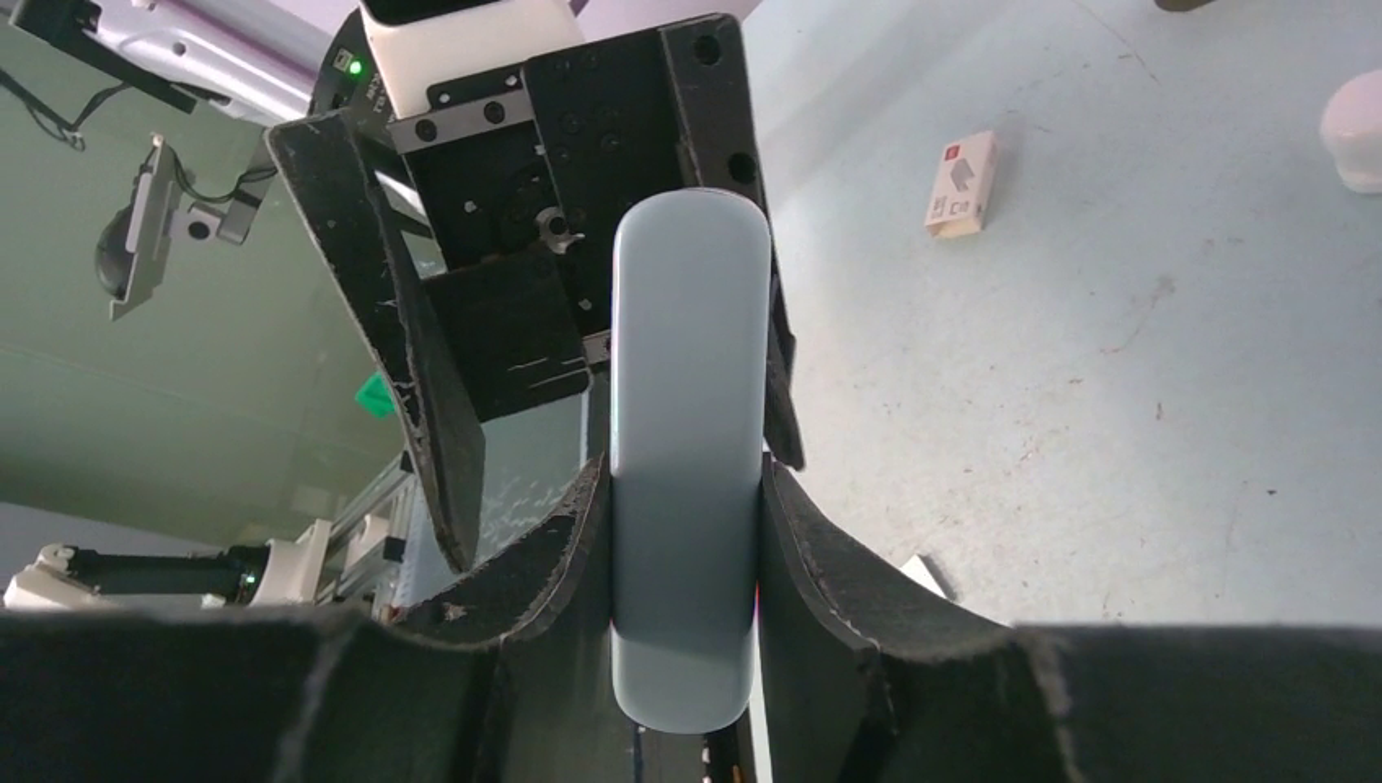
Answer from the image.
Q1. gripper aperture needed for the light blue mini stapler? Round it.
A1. 3 centimeters

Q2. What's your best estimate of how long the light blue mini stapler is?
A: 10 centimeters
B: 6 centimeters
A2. A: 10 centimeters

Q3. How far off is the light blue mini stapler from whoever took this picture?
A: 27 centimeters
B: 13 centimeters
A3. B: 13 centimeters

